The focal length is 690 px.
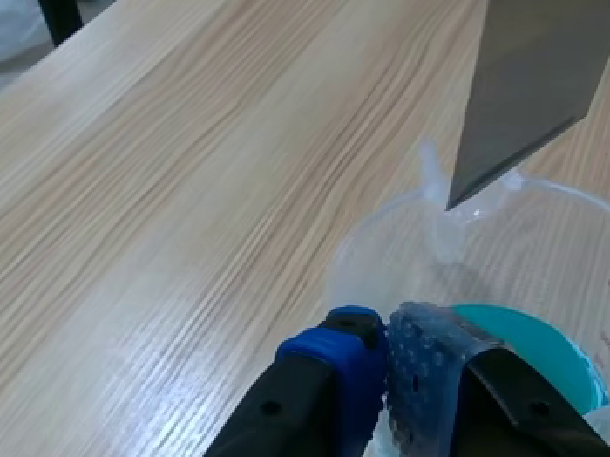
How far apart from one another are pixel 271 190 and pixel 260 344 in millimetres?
97

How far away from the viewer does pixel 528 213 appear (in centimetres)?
21.6

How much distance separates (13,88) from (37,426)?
0.25 meters

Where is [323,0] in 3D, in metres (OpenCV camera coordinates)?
(0.013, -0.156, 0.493)

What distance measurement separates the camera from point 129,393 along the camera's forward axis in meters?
0.27

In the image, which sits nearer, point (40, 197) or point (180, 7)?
point (40, 197)

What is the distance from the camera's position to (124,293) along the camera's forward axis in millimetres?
312

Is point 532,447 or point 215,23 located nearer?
point 532,447

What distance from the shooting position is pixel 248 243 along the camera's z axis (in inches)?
12.98

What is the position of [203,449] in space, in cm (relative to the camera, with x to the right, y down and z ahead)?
(-3.9, 8.3, 25.3)

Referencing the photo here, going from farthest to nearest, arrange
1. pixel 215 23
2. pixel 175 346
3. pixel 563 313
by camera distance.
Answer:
pixel 215 23
pixel 175 346
pixel 563 313

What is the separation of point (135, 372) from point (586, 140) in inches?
10.22

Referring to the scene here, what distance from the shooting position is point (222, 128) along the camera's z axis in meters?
0.40

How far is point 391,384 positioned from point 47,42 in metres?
2.10

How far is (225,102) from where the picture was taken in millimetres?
413

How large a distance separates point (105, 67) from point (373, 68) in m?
0.17

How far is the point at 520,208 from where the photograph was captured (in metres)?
0.22

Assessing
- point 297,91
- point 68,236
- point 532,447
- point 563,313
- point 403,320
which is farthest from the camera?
point 297,91

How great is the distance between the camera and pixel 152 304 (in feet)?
1.00

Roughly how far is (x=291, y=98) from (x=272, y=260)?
0.422 ft

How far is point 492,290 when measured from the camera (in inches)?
9.46

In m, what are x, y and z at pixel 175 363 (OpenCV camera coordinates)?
(-0.054, 0.056, 0.282)
